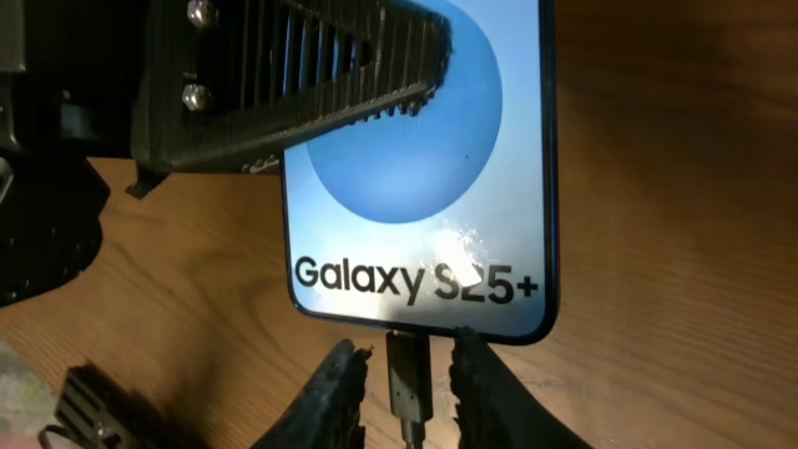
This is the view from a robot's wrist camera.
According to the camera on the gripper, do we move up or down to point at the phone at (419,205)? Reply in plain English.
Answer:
Up.
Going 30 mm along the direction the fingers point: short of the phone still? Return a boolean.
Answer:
False
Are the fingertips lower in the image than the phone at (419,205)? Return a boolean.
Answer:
True.
